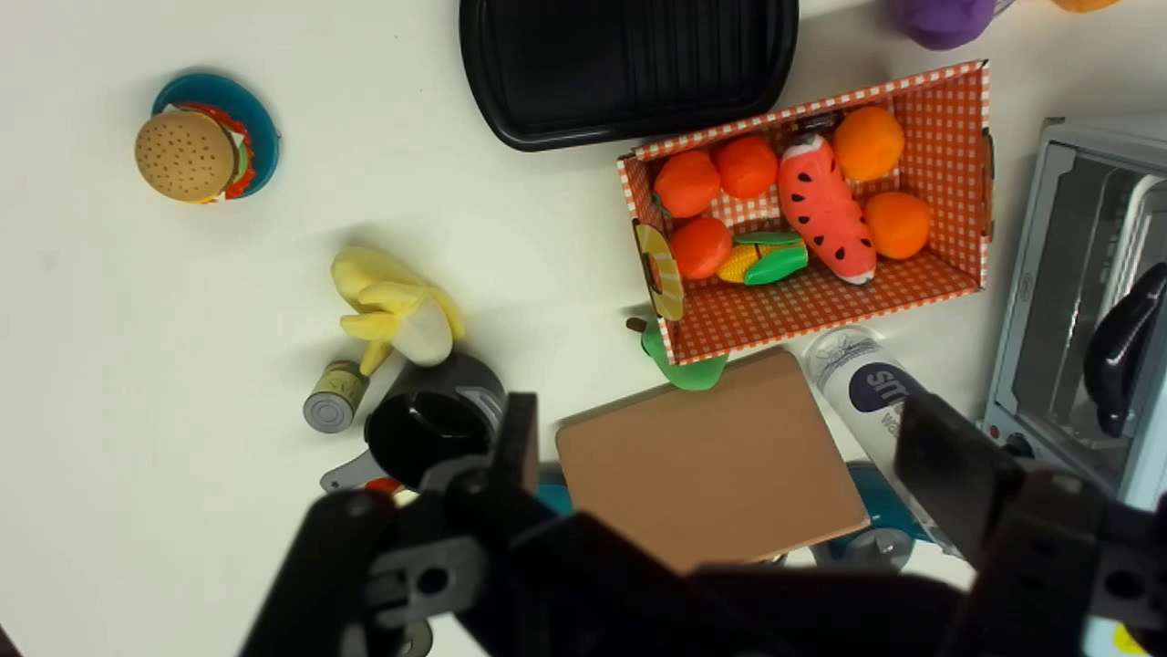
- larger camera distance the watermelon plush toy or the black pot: the black pot
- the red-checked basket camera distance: 56.9cm
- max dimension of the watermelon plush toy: 13.5cm
